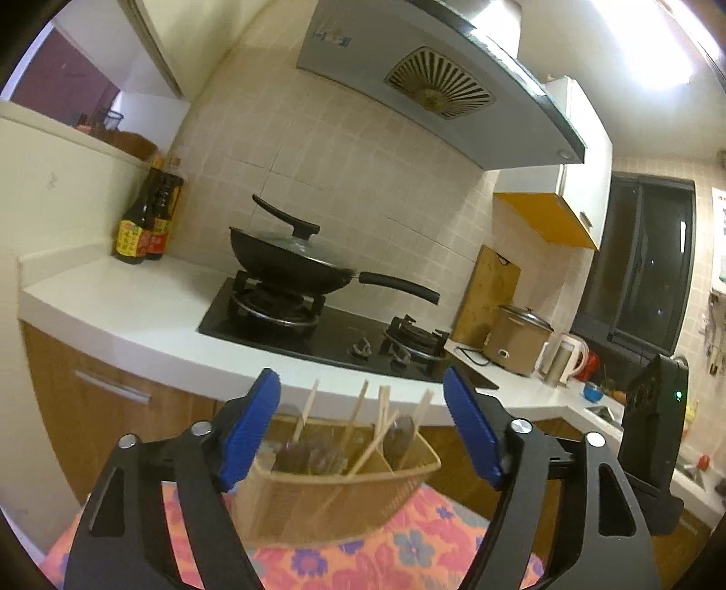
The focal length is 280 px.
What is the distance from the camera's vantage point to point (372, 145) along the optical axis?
0.88 metres

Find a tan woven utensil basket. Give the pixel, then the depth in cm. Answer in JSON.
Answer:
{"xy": [340, 493], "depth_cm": 19.2}

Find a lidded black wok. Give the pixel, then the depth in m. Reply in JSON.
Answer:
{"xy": [291, 266], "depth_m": 0.515}

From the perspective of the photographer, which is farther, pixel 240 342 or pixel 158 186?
pixel 158 186

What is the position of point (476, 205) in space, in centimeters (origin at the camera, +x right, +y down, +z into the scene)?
(49.4, -41.3, 109.2)

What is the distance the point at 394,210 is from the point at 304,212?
328 millimetres

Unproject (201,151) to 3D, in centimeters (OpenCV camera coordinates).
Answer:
(-51.7, -48.0, 69.1)

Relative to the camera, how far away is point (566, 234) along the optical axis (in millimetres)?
1081

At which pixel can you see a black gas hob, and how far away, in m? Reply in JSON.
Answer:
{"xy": [327, 334], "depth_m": 0.618}

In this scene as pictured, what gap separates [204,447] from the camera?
6.8cm

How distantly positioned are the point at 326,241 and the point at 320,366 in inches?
22.22

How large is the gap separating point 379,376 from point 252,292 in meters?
0.36

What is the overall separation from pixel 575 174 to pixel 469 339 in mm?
881

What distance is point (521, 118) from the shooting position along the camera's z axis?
60.9 cm

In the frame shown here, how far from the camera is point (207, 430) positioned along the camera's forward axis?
0.07 m

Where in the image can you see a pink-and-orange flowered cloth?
(409, 554)

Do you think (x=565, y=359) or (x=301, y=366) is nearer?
(x=301, y=366)

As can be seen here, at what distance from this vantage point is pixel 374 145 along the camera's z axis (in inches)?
34.76

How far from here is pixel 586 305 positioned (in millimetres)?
1326

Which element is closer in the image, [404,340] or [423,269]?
[404,340]

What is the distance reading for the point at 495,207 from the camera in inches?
44.42

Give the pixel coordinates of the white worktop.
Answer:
(114, 309)
